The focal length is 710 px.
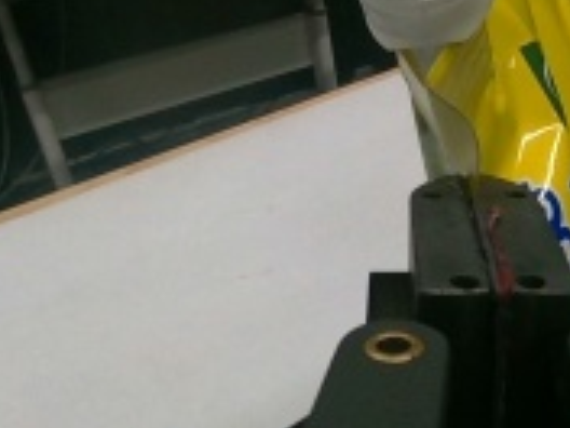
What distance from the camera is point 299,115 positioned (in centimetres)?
58.3

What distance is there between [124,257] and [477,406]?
1.231 feet

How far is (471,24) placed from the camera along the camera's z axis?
10.3 centimetres

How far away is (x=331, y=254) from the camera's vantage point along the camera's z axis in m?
0.400

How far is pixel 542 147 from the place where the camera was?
11.7 centimetres

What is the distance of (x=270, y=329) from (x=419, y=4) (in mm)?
271

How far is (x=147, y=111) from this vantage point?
183.0 centimetres

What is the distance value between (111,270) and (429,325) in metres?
0.367

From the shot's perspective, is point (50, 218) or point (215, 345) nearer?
point (215, 345)

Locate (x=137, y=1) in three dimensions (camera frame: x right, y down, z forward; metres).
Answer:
(-0.337, -0.498, 1.708)

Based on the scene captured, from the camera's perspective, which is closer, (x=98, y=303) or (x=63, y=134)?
(x=98, y=303)

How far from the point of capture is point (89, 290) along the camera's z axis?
1.358 feet

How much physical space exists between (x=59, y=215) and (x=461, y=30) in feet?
1.417

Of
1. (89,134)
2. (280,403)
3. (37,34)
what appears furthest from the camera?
(89,134)

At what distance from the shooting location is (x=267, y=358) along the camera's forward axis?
0.335m

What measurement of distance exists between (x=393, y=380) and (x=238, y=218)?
389 mm

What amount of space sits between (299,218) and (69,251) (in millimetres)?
141

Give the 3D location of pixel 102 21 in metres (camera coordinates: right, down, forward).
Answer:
(-0.414, -0.447, 1.699)

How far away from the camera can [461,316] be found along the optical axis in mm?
78

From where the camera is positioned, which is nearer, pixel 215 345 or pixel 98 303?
pixel 215 345

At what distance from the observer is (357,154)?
50.0cm

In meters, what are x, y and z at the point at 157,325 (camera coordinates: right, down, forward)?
(-0.063, 0.057, 0.374)

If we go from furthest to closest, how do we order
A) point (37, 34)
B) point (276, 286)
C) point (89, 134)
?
point (89, 134) → point (37, 34) → point (276, 286)
